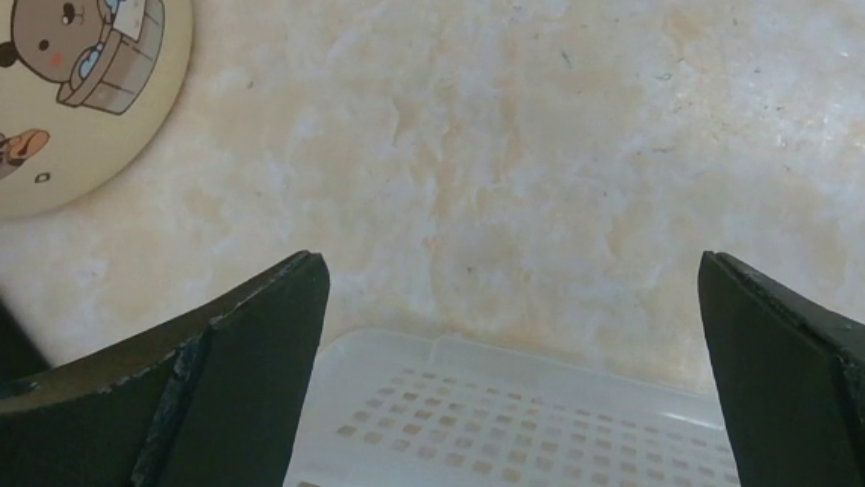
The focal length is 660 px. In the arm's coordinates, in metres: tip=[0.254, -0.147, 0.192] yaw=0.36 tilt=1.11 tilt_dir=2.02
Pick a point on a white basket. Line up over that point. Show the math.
White basket: pixel (474, 446)
Going straight down, the gripper lands at: (575, 309)
Error right in the image: about -0.033 m
Error up in the image: about -0.055 m
Image right, in the arm's axes = (cos(yaw), sin(yaw)) = (cos(0.36), sin(0.36)) = (0.936, 0.352)
Image up, in the arm's axes = (-sin(yaw), cos(yaw)) = (-0.352, 0.936)
Move = error right * image right + error up * image up = -0.033 * (0.936, 0.352) + (-0.055) * (-0.352, 0.936) = (-0.012, -0.063) m
Goal = tip + move = (0.254, -0.147) + (-0.012, -0.063) = (0.242, -0.210) m
Length of the move = sqrt((-0.012)^2 + (-0.063)^2) = 0.064 m
Lined up before the move (within 0.02 m)? 0.064 >= 0.02, so no
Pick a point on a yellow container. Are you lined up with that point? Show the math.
Yellow container: pixel (24, 31)
Going straight down, the gripper lands at: (575, 309)
Error right in the image: about -0.206 m
Error up in the image: about 0.103 m
Image right, in the arm's axes = (cos(yaw), sin(yaw)) = (cos(0.36), sin(0.36)) = (0.936, 0.352)
Image up, in the arm's axes = (-sin(yaw), cos(yaw)) = (-0.352, 0.936)
Move = error right * image right + error up * image up = -0.206 * (0.936, 0.352) + 0.103 * (-0.352, 0.936) = (-0.229, 0.024) m
Goal = tip + move = (0.254, -0.147) + (-0.229, 0.024) = (0.025, -0.123) m
Length of the move = sqrt((-0.229)^2 + 0.024^2) = 0.230 m
Lined up (within 0.02 m)? 0.230 >= 0.02, so no
